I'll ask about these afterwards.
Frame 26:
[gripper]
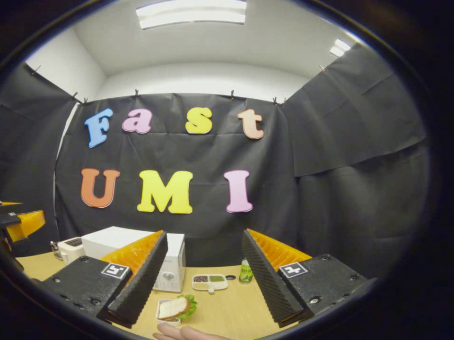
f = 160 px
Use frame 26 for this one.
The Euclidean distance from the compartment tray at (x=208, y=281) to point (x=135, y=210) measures 65.5 centimeters.
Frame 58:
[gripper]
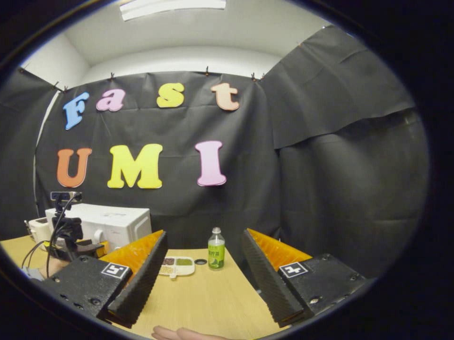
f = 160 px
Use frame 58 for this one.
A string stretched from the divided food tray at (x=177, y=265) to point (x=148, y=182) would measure 55.4 centimeters.
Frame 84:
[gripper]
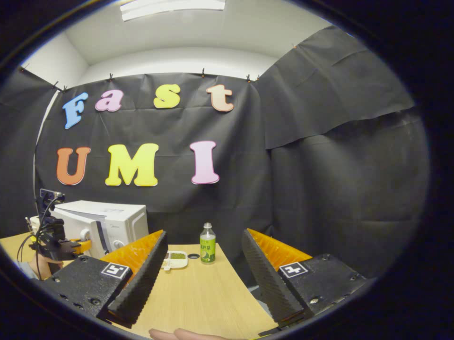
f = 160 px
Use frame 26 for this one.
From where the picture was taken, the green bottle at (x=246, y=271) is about 50.9 centimeters away.
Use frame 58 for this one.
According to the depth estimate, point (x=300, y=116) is 69.7 centimeters from the camera.
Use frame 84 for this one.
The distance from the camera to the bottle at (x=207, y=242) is 50.1 centimeters.
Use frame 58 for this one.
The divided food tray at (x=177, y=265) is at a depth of 46.4 centimeters.
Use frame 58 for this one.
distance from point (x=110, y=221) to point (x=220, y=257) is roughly 41.4 centimeters
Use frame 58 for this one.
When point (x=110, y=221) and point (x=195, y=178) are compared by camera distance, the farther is point (x=195, y=178).
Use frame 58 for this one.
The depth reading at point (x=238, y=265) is 80.3 centimeters.
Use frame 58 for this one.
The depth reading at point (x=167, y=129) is 85.9 centimeters.
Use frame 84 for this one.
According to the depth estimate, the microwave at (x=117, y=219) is 37.3 centimeters from the camera.
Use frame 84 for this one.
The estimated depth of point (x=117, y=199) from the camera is 73.0 centimeters.
